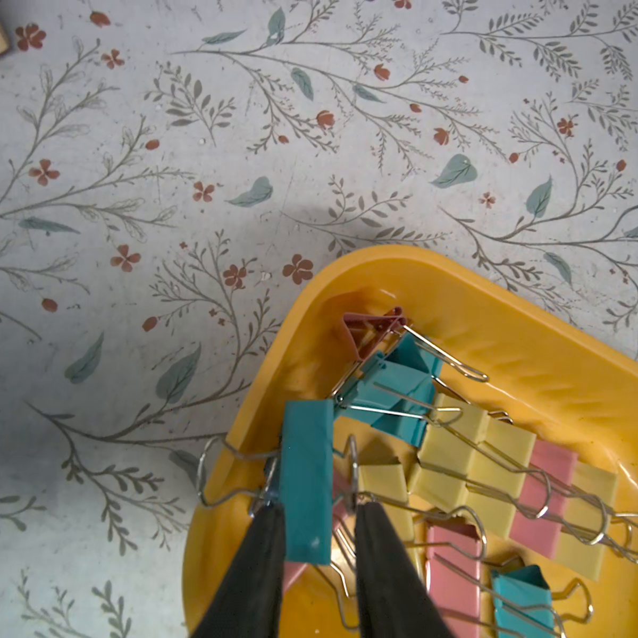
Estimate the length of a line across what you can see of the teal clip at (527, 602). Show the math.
Real size ≈ 2.8 cm
Endpoints: (494, 605), (552, 600)
Size in the image = sqrt((552 - 494)^2 + (605 - 600)^2) = 58 px
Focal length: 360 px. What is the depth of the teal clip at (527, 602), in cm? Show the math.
Distance = focal length * real size / size in the image = 360 * 2.8 / 58 = 17.4 cm
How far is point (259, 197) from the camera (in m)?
0.209
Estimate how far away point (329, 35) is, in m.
0.236
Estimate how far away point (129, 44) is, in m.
0.214
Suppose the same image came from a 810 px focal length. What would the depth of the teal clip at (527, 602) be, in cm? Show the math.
Distance = focal length * real size / size in the image = 810 * 2.8 / 58 = 39.1 cm
